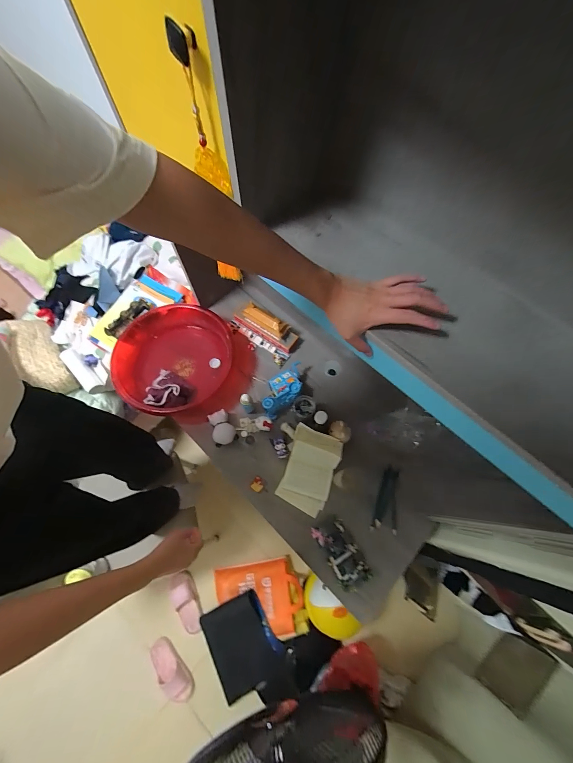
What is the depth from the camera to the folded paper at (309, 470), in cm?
77.9
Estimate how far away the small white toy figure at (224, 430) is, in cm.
83.0
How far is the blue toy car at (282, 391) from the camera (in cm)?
87.3
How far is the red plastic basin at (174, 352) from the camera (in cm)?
90.0
